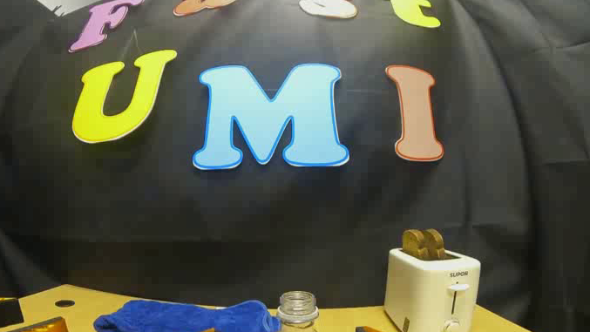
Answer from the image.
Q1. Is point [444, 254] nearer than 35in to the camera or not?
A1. Yes

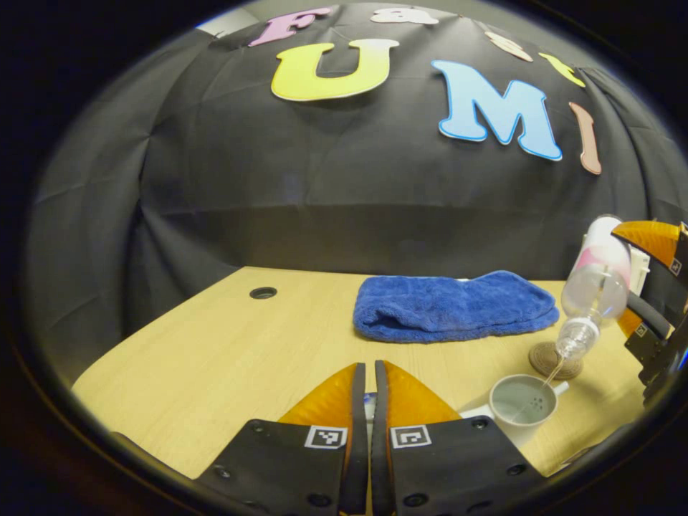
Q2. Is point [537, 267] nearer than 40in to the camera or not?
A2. Yes

